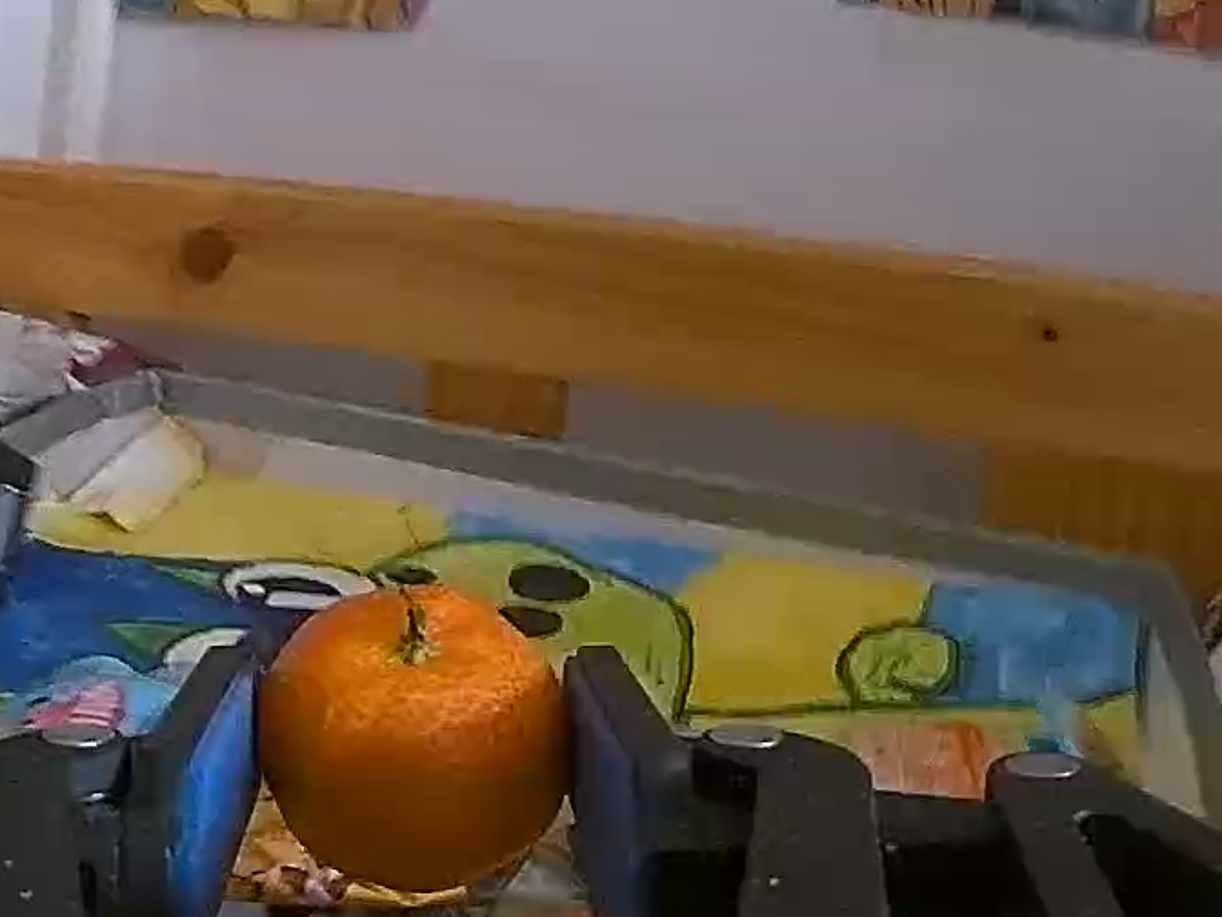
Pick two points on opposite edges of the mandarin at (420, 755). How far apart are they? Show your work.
True size ≈ 2.9 cm
Edge pixels: (364, 594), (467, 889)
Apparent size = sqrt((467 - 364)^2 + (889 - 594)^2) = 312 px
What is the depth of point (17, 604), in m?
0.378
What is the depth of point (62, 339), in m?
0.481
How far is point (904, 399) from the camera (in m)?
0.408
